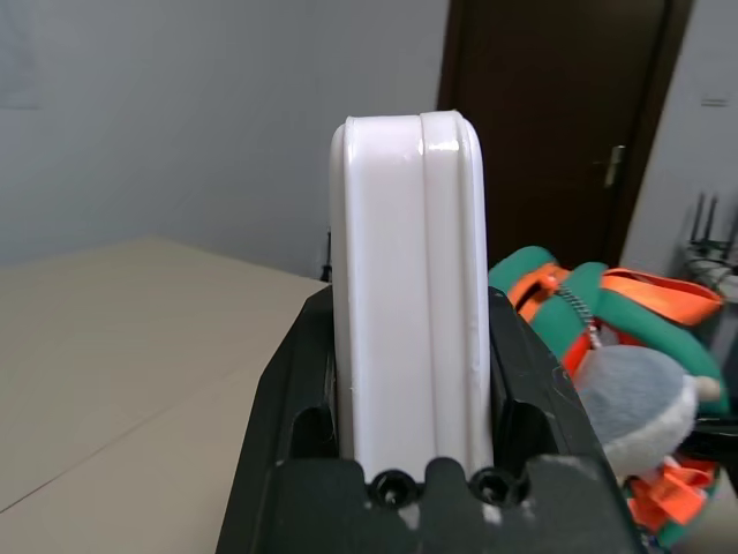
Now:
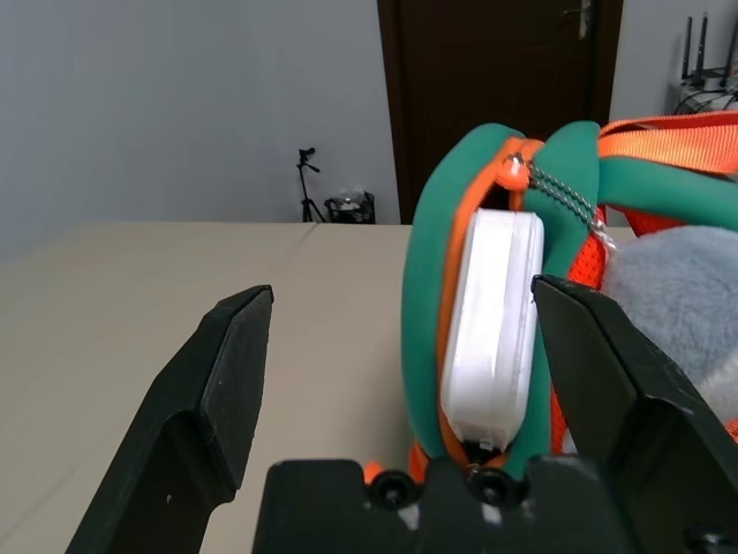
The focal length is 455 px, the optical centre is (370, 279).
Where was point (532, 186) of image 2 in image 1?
[556, 293]
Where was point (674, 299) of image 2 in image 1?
[625, 383]
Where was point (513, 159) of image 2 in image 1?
[543, 276]
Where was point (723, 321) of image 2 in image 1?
[653, 401]
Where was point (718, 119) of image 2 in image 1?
[680, 285]
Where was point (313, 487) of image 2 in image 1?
on the gripper
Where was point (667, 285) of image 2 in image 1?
[625, 375]
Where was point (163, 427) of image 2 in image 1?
on the gripper
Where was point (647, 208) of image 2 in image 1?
[624, 329]
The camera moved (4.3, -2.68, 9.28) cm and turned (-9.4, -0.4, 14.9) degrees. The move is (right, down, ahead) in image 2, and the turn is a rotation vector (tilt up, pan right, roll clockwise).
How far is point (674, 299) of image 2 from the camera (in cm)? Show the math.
Same point in image 1: (625, 383)
Lens distortion: small
Without the rotation = (625, 383) rotated by (9.4, 0.4, -14.9) degrees = (635, 239)
Shift in y = 239 − 299 = -60 px
Pixels from centre = 239 − 279 = -40 px
Depth = (focal length × move down − pixels from centre × move ahead) / shift = (455 × (-2.68) − (-40) × 9.28) / (-60) = (-1219.4 − (-371.2)) / (-60) = -848.2 / (-60) = 14.1 cm
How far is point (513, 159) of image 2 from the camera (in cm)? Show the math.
Same point in image 1: (543, 276)
Lens distortion: small
Without the rotation = (543, 276) rotated by (9.4, 0.4, -14.9) degrees = (534, 155)
Shift in x = 534 − 513 = 21 px
Pixels from centre = 534 − 370 = 164 px
Depth = (focal length × move right − pixels from centre × move ahead) / shift = (455 × 4.3 − 164 × 9.28) / 21 = (1956.5 − 1521.92) / 21 = 434.58 / 21 = 20.7 cm
